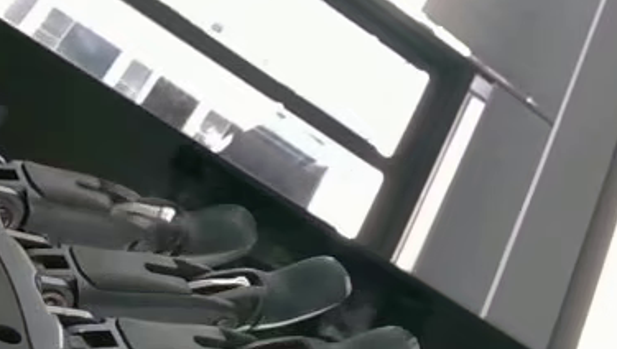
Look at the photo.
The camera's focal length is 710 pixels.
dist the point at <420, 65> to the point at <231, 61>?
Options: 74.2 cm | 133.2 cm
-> 74.2 cm
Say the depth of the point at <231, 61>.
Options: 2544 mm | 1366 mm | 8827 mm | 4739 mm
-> 2544 mm
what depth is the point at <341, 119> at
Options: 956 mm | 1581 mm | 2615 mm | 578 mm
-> 2615 mm
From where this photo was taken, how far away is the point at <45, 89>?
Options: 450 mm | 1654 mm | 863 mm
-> 450 mm
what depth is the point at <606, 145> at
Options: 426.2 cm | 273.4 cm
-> 273.4 cm
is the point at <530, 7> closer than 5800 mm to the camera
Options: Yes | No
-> Yes
